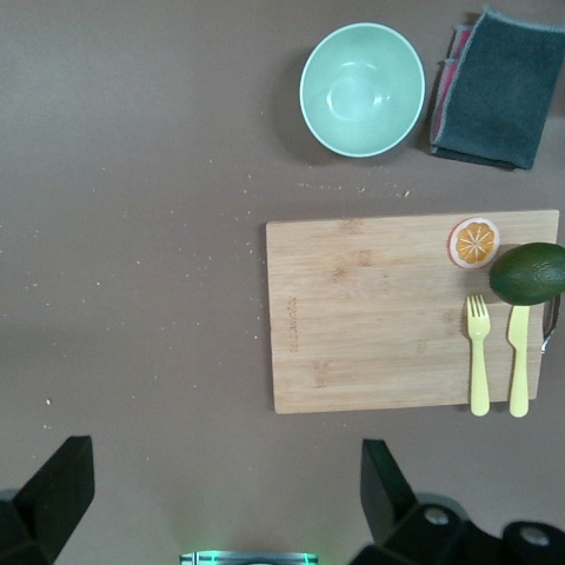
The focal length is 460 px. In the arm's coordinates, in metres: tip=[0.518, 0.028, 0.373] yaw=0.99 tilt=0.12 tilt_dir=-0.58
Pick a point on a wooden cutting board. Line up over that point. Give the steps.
Wooden cutting board: at (367, 291)
Where the gripper would land: (249, 259)
Offset right in the image ≈ 0.135 m
Offset up in the image ≈ -0.037 m
Image right, in the arm's axes = (cos(yaw), sin(yaw)) = (cos(0.99), sin(0.99)) = (0.549, 0.836)
Image up, in the arm's axes = (-sin(yaw), cos(yaw)) = (-0.836, 0.549)
Move = offset right × image right + offset up × image up = 0.135 × (0.549, 0.836) + (-0.037) × (-0.836, 0.549) = (0.105, 0.093) m
Goal = tip + move = (0.518, 0.028) + (0.105, 0.093) = (0.623, 0.121) m
Length of the move = √(0.105² + 0.093²) = 0.140 m
Lined up already (within 0.02 m)? 0.140 ≥ 0.02, so no
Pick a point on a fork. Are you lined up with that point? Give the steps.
Fork: at (479, 324)
Where the gripper would land: (249, 259)
Offset right in the image ≈ 0.265 m
Offset up in the image ≈ -0.075 m
Image right, in the arm's axes = (cos(yaw), sin(yaw)) = (cos(0.99), sin(0.99)) = (0.549, 0.836)
Image up, in the arm's axes = (-sin(yaw), cos(yaw)) = (-0.836, 0.549)
Move = offset right × image right + offset up × image up = 0.265 × (0.549, 0.836) + (-0.075) × (-0.836, 0.549) = (0.208, 0.180) m
Goal = tip + move = (0.518, 0.028) + (0.208, 0.180) = (0.726, 0.208) m
Length of the move = √(0.208² + 0.180²) = 0.275 m
Lined up (within 0.02 m)? 0.275 ≥ 0.02, so no
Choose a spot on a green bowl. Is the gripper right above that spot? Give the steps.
Green bowl: at (361, 79)
Where the gripper would land: (249, 259)
Offset right in the image ≈ 0.118 m
Offset up in the image ≈ 0.189 m
Image right, in the arm's axes = (cos(yaw), sin(yaw)) = (cos(0.99), sin(0.99)) = (0.549, 0.836)
Image up, in the arm's axes = (-sin(yaw), cos(yaw)) = (-0.836, 0.549)
Move = offset right × image right + offset up × image up = 0.118 × (0.549, 0.836) + 0.189 × (-0.836, 0.549) = (-0.093, 0.202) m
Goal = tip + move = (0.518, 0.028) + (-0.093, 0.202) = (0.425, 0.230) m
Length of the move = √((-0.093)² + 0.202²) = 0.222 m
Lined up (within 0.02 m)? 0.222 ≥ 0.02, so no
